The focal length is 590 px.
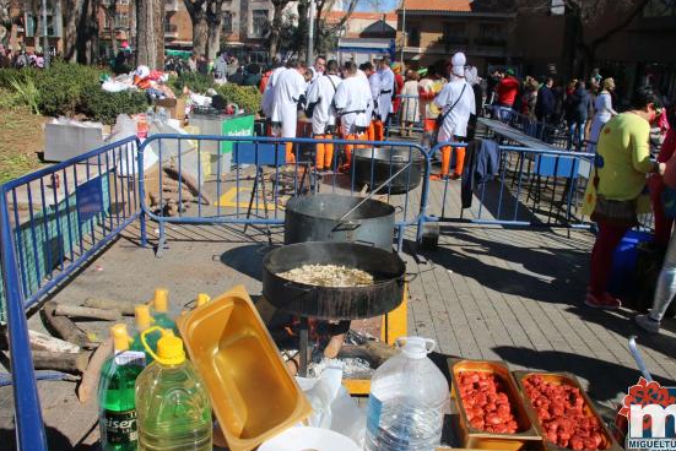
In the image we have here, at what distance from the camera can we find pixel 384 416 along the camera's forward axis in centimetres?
235

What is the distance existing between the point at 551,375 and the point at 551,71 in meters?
16.7

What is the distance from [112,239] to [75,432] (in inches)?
146

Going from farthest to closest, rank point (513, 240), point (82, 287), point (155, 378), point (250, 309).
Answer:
point (513, 240) → point (82, 287) → point (250, 309) → point (155, 378)

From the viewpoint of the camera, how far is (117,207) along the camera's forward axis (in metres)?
6.83

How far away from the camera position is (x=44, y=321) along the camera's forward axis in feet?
16.0

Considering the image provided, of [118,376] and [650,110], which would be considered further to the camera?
[650,110]

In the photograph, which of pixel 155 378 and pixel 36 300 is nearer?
pixel 155 378

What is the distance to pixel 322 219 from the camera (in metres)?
5.18

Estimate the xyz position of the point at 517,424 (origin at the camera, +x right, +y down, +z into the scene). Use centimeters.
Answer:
(84, 94, 279)

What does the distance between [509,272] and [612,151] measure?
2067 mm

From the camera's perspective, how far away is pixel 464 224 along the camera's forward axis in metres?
8.31

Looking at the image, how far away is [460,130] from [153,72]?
8344 millimetres

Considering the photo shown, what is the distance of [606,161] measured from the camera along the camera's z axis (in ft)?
17.8

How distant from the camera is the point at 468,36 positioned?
213 ft

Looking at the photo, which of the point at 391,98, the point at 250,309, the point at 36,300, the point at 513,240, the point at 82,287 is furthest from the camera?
the point at 391,98

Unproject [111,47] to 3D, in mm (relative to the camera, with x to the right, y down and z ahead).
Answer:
(-26457, -20818, 69485)

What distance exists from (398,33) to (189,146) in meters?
59.3

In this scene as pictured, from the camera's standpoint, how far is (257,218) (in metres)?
7.59

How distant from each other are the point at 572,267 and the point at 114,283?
17.1ft

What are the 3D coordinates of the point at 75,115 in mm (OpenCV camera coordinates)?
(-6212, -2599, 14124)

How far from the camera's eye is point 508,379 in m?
3.10

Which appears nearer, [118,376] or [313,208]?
[118,376]
